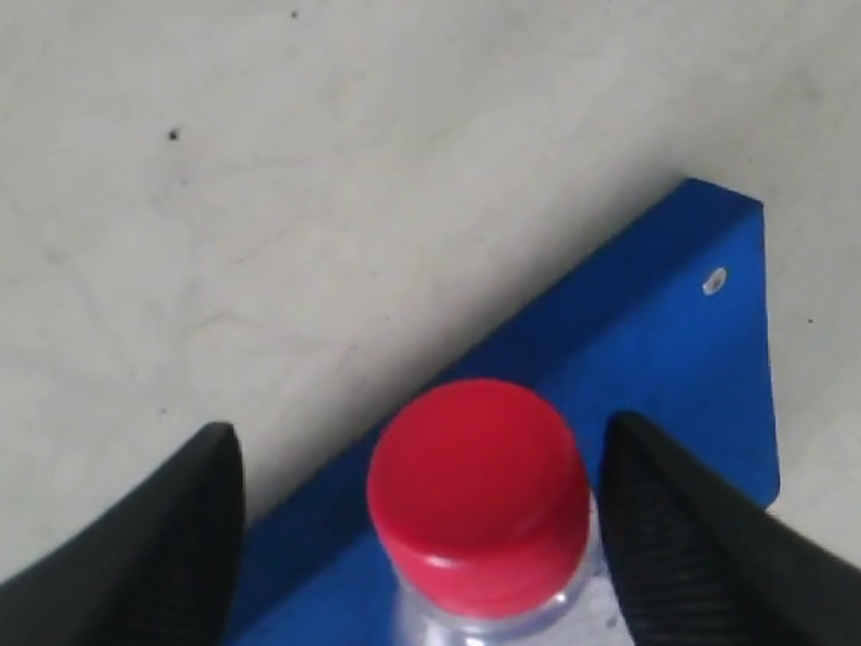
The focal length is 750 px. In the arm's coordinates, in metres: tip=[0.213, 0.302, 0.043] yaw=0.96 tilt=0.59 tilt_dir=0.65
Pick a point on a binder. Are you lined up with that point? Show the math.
Binder: pixel (673, 333)
Where the gripper would land: (436, 481)
Gap right in the picture ≈ 0.086 m
Gap up in the picture ≈ -0.015 m (measured in the arm's xy plane; from this camera angle, the point appears above the landing spot)
Picture right, in the arm's axes = (cos(yaw), sin(yaw)) = (cos(0.96), sin(0.96)) = (0.574, 0.819)
Picture up, in the arm's axes = (-sin(yaw), cos(yaw)) = (-0.819, 0.574)
Move = gap right × picture right + gap up × picture up = 0.086 × (0.574, 0.819) + (-0.015) × (-0.819, 0.574) = (0.062, 0.062) m
New position = tip + move = (0.213, 0.302) + (0.062, 0.062) = (0.275, 0.364) m
Length of the move = √(0.062² + 0.062²) = 0.088 m
Lined up (within 0.02 m)? 0.088 ≥ 0.02, so no
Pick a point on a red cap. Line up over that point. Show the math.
Red cap: pixel (475, 494)
Where the gripper would land: (436, 481)
Gap right in the picture ≈ -0.004 m
Gap up in the picture ≈ 0.012 m
Picture right, in the arm's axes = (cos(yaw), sin(yaw)) = (cos(0.96), sin(0.96)) = (0.574, 0.819)
Picture up, in the arm's axes = (-sin(yaw), cos(yaw)) = (-0.819, 0.574)
Move = gap right × picture right + gap up × picture up = -0.004 × (0.574, 0.819) + 0.012 × (-0.819, 0.574) = (-0.012, 0.004) m
New position = tip + move = (0.213, 0.302) + (-0.012, 0.004) = (0.201, 0.306) m
Length of the move = √((-0.012)² + 0.004²) = 0.013 m
Lined up already (within 0.02 m)? 0.013 < 0.02, so yes
